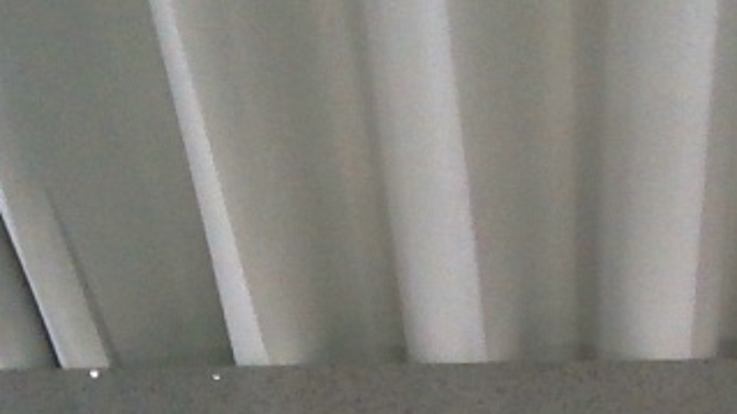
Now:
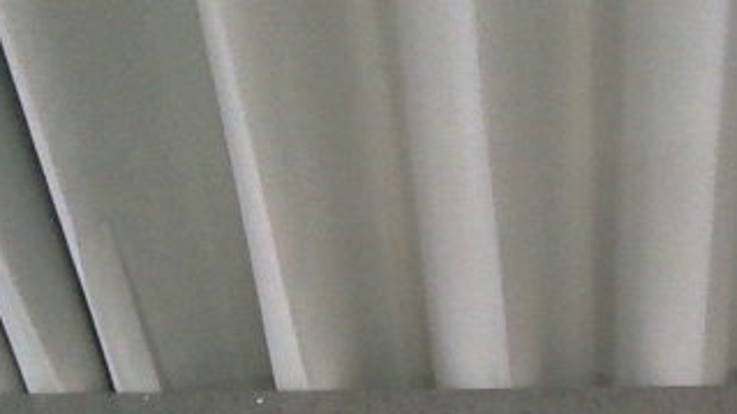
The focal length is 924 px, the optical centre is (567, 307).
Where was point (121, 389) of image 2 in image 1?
[66, 364]
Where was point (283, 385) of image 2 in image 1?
[242, 359]
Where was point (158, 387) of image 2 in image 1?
[106, 361]
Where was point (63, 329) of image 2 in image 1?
[1, 301]
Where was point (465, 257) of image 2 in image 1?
[436, 224]
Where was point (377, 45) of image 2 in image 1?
out of view
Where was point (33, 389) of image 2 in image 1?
out of view
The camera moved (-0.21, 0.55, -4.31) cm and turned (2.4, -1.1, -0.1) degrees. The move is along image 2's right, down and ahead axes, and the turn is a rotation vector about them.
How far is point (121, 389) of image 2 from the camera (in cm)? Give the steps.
Same point in image 1: (66, 364)
Lens distortion: small
With the camera's turn undone = (66, 364) rotated by (-2.4, 1.1, 0.1) degrees = (87, 401)
Parallax in x = 87 - 121 = -34 px
Pixels from centre = 87 - 567 = -480 px
Depth = (focal length * move right - pixels from centre * move ahead) / parallax = (924 * (-0.21) - (-480) * (-4.31)) / (-34) = (-194.04 - 2068.8) / (-34) = -2262.84 / (-34) = 66.6 cm
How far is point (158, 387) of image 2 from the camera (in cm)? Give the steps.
Same point in image 1: (106, 361)
Lens distortion: small
With the camera's turn undone = (106, 361) rotated by (-2.4, 1.1, 0.1) degrees = (126, 398)
Parallax in x = 126 - 158 = -32 px
Pixels from centre = 126 - 567 = -441 px
Depth = (focal length * move right - pixels from centre * move ahead) / parallax = (924 * (-0.21) - (-441) * (-4.31)) / (-32) = (-194.04 - 1900.71) / (-32) = -2094.75 / (-32) = 65.5 cm
